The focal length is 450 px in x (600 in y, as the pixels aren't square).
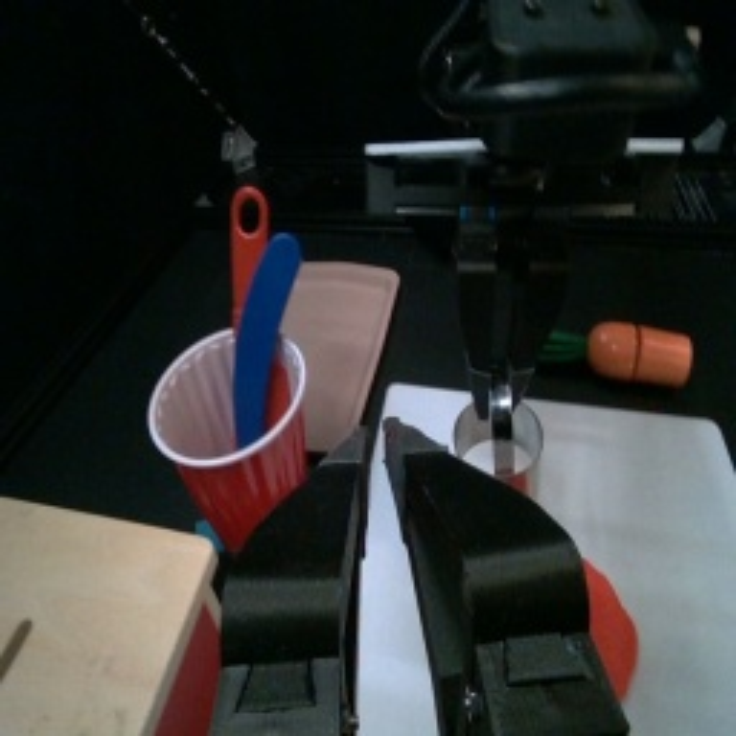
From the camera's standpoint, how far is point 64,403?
0.445 meters

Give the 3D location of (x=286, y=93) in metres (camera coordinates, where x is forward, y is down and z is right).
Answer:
(0.683, -0.315, -0.126)

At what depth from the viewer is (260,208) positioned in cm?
29.0

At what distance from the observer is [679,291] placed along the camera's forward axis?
1.407 feet

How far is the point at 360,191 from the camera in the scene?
625 millimetres

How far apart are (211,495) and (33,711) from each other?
0.100m

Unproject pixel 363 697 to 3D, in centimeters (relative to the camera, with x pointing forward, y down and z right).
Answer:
(25.6, 14.1, -0.3)

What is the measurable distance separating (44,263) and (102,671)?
378mm

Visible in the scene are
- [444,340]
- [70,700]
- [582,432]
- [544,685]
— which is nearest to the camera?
[544,685]

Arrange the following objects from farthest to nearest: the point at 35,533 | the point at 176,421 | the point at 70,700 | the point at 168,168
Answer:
1. the point at 168,168
2. the point at 176,421
3. the point at 35,533
4. the point at 70,700

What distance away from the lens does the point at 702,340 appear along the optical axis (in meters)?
0.388

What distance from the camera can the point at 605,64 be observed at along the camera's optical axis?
0.470 ft

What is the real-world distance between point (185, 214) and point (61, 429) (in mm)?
285

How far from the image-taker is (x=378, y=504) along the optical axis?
331mm

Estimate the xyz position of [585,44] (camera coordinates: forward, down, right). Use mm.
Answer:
(145, -79, 71)

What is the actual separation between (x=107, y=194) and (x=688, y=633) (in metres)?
0.596

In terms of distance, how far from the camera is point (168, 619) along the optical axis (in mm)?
186

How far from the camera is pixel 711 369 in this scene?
0.367 metres

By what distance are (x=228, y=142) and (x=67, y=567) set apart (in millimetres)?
600

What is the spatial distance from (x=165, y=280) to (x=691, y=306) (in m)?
0.579

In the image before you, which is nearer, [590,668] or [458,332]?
[590,668]

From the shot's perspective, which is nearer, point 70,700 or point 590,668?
point 590,668

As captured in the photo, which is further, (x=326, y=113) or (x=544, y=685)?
(x=326, y=113)
